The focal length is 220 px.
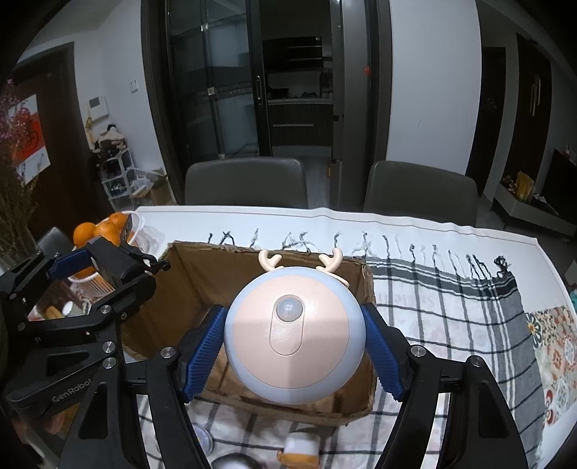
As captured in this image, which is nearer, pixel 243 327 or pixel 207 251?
pixel 243 327

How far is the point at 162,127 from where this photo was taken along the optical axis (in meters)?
1.21

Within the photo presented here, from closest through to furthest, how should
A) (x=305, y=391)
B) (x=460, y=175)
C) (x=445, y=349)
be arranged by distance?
(x=305, y=391), (x=445, y=349), (x=460, y=175)

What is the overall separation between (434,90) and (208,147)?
152.8 centimetres

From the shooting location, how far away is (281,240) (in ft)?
1.53

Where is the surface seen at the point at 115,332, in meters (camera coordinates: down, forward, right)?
(0.042, 0.078, -0.087)

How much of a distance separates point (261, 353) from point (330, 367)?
30 mm

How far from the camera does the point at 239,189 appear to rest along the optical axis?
579 mm

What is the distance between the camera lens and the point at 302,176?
0.53 m

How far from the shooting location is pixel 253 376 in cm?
8.4

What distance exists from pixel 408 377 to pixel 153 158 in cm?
186.0

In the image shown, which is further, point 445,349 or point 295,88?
point 295,88

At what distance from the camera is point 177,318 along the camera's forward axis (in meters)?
0.26

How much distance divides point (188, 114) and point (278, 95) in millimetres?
2067

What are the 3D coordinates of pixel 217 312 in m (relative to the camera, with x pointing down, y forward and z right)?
(0.031, 0.100, -0.036)

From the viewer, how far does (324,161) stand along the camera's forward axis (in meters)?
2.75

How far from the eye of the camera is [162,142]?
128.8 centimetres

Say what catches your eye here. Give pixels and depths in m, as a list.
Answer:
- antlered night light (293, 337): 0.086 m
